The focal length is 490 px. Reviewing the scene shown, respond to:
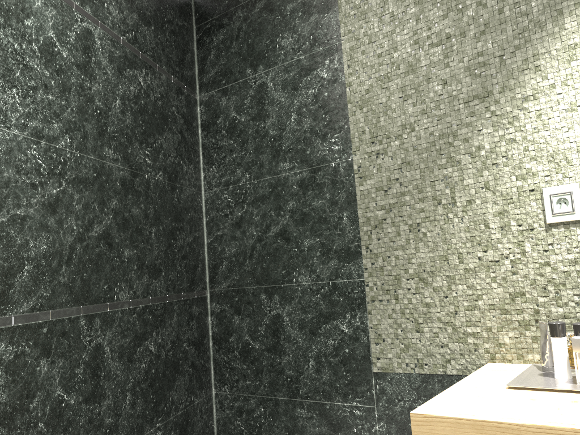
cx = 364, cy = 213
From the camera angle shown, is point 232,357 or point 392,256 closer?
point 392,256

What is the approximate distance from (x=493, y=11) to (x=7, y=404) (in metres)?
2.07

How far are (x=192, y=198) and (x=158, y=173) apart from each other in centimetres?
35

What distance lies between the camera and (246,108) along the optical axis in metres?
2.65

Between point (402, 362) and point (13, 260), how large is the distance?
1.43m

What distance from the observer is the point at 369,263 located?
2188 millimetres

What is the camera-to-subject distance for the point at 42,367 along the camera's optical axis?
1.53 m

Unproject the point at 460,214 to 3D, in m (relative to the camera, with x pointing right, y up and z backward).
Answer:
(0.38, 0.00, -1.96)

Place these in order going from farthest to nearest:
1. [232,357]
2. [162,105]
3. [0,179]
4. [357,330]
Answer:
[232,357] → [162,105] → [357,330] → [0,179]

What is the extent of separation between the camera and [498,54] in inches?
75.1

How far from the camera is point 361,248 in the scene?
2213 mm

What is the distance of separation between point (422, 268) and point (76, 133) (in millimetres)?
1403

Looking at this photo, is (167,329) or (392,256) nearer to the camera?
(392,256)

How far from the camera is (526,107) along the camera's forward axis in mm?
1839

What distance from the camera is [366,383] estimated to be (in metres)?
2.17

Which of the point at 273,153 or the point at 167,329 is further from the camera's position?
the point at 273,153

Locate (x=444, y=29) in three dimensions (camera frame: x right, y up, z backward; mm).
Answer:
(333, 757, -2035)

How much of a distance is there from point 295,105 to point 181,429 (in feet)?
5.38

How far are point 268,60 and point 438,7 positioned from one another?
3.15 feet

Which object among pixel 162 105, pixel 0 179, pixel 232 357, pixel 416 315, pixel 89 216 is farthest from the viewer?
pixel 232 357

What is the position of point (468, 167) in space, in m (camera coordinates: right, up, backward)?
(0.41, 0.18, -1.95)

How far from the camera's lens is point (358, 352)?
86.6 inches

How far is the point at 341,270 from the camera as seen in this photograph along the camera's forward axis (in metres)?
2.27
